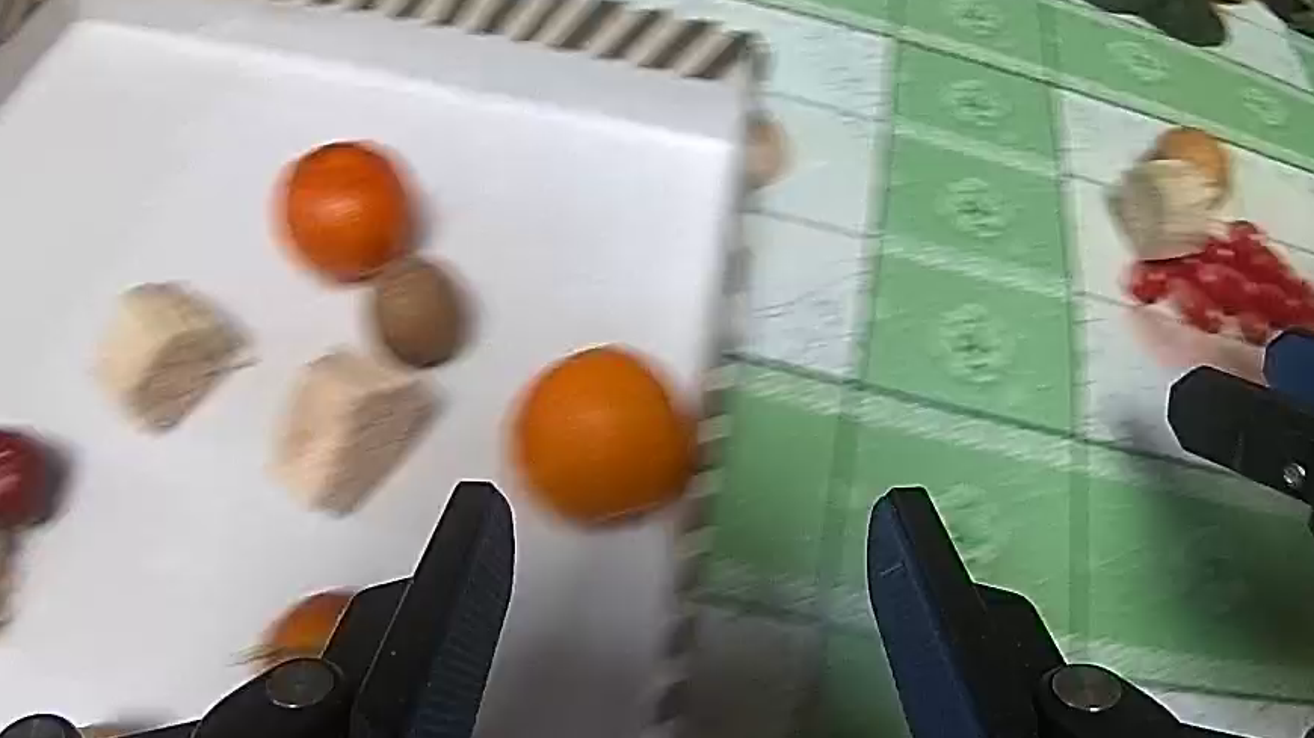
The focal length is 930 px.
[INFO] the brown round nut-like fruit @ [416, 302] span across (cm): 2.0
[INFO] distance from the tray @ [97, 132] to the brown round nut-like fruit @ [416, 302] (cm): 12.5
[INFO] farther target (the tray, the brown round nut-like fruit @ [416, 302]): tray
